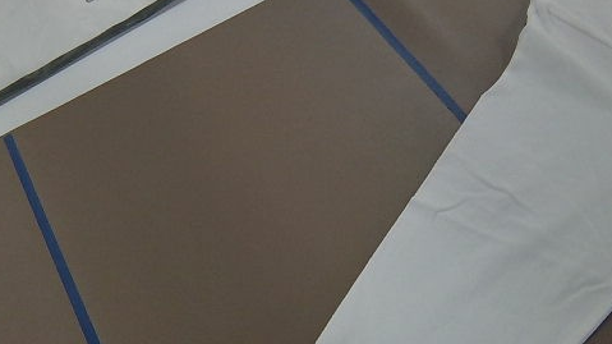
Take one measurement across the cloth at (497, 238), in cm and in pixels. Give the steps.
True size ~ 18.4 cm
Edges: (420, 189), (611, 310)
Size in pixels = sqrt((611 - 420)**2 + (310 - 189)**2) = 226 px
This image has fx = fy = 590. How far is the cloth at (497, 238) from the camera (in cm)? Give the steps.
Depth = focal length * true size / size in pixels = 590 * 18.4 / 226 = 48.0 cm
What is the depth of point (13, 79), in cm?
79.9
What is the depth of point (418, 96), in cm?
59.0
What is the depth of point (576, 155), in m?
0.542
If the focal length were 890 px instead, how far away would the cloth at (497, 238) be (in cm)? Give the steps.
Depth = focal length * true size / size in pixels = 890 * 18.4 / 226 = 72.5 cm
